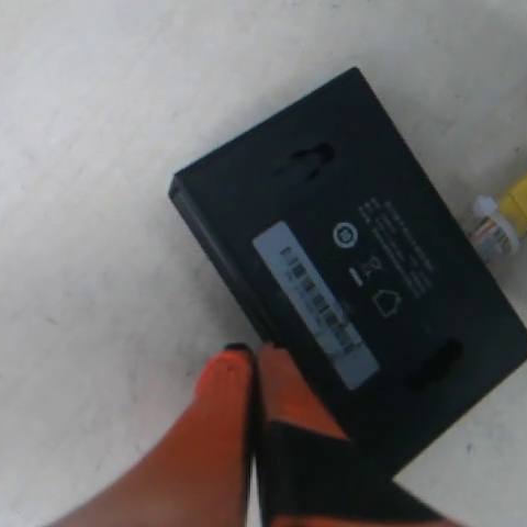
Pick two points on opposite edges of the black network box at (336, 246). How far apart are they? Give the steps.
True span: about 7.8 cm
Edges: (258, 125), (452, 424)
Span in the image = sqrt((452 - 258)^2 + (424 - 125)^2) = 356 px
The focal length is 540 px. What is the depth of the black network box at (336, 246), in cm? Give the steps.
Depth = focal length * true span / span in the image = 540 * 7.8 / 356 = 11.8 cm
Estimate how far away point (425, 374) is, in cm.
11.9
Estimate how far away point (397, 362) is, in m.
0.117
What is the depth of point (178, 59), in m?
0.140
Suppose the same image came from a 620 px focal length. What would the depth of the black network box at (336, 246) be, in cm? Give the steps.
Depth = focal length * true span / span in the image = 620 * 7.8 / 356 = 13.6 cm
